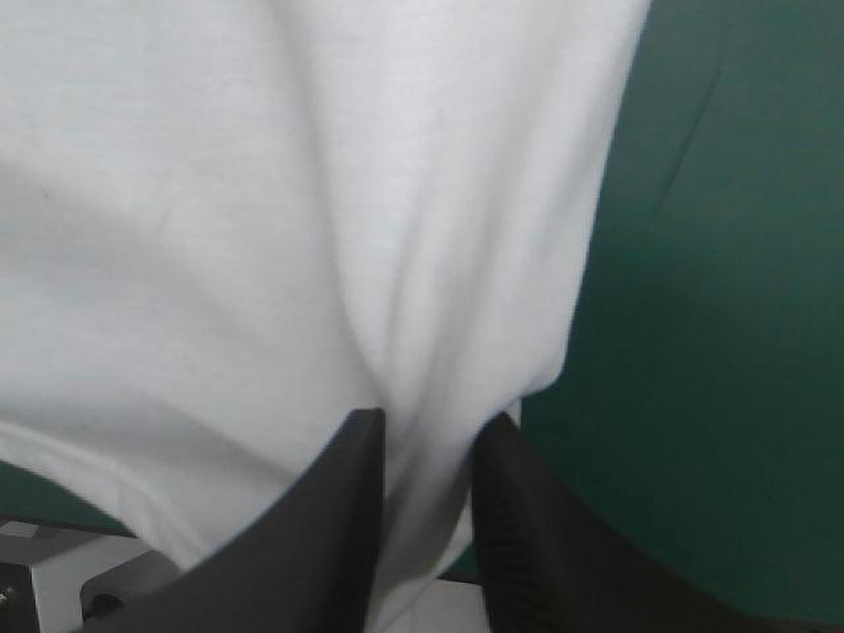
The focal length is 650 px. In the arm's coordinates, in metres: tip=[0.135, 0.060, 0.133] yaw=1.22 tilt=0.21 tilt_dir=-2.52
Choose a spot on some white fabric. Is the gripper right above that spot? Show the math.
White fabric: pixel (247, 247)
Where the gripper would land: (428, 457)
Offset right in the picture: about -0.052 m
Offset up in the picture: about 0.030 m
Picture right, in the arm's axes = (cos(yaw), sin(yaw)) = (cos(1.22), sin(1.22)) = (0.344, 0.939)
Picture up, in the arm's axes = (-sin(yaw), cos(yaw)) = (-0.939, 0.344)
Move = offset right * picture right + offset up * picture up = -0.052 * (0.344, 0.939) + 0.030 * (-0.939, 0.344) = (-0.046, -0.039) m
Target = tip + move = (0.135, 0.060) + (-0.046, -0.039) = (0.089, 0.021) m
Distance to move = sqrt((-0.046)^2 + (-0.039)^2) = 0.060 m
Lined up (within 0.02 m)? 0.060 >= 0.02, so no
